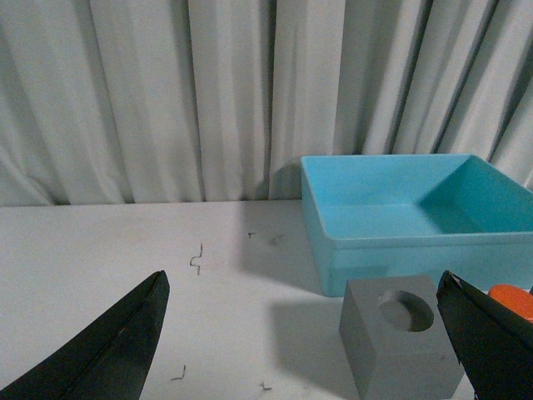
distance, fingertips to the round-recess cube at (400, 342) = 227 millimeters
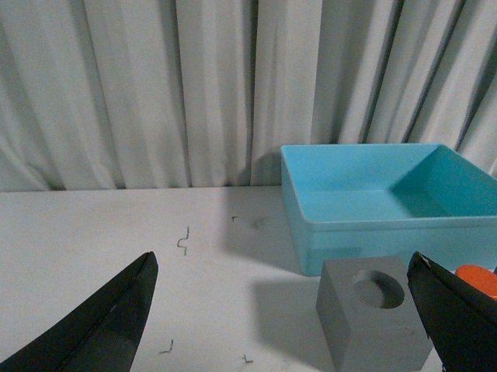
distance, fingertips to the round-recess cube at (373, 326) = 222 millimeters
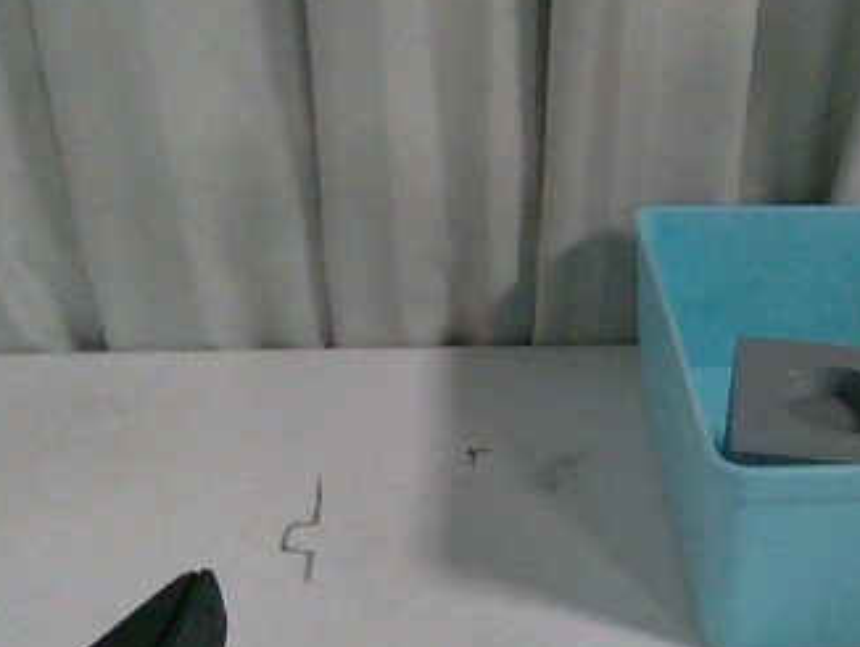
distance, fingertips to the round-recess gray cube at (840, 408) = 385 millimeters
